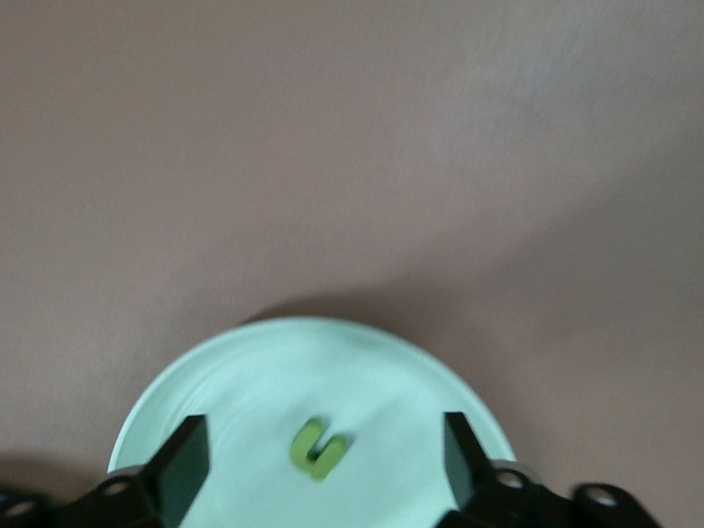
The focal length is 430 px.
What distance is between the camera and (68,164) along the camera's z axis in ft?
0.73

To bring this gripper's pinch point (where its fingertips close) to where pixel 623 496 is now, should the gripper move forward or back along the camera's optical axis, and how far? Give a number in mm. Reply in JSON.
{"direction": "back", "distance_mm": 68}

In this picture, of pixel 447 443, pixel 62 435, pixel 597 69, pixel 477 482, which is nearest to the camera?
pixel 477 482

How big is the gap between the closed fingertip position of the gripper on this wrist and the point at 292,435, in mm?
76

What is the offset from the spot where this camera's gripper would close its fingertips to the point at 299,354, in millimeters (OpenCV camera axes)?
(-17, -14, 53)

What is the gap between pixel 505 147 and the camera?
210 mm

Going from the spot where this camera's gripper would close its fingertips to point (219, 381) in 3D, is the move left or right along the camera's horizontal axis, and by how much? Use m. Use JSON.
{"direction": "left", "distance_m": 0.059}

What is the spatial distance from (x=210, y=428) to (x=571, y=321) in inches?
7.78

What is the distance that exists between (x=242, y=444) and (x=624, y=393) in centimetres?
20.4

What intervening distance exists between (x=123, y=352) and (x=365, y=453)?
0.468ft

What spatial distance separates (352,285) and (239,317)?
0.06 m

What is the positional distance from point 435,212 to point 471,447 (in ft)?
0.40

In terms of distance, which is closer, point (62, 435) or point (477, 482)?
point (477, 482)

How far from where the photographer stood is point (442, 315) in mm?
221

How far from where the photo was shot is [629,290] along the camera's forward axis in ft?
0.71

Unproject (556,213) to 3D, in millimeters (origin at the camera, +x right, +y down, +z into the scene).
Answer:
(101, -26, 213)

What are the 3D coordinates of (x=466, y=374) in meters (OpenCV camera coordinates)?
(0.059, 0.058, 0.225)

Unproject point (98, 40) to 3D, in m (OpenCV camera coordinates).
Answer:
(-0.131, -0.115, 0.216)

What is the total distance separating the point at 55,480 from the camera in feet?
0.80

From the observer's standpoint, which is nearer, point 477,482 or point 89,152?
point 477,482

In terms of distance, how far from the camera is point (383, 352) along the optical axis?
0.21 m

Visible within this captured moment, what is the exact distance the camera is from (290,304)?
225mm

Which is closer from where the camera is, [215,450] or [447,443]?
[447,443]

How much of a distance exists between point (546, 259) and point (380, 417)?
11.9 centimetres

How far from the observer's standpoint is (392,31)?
0.21 meters

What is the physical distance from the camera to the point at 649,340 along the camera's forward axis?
21.7 cm

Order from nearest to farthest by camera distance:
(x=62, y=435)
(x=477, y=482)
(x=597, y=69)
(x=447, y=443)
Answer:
(x=477, y=482) → (x=447, y=443) → (x=597, y=69) → (x=62, y=435)
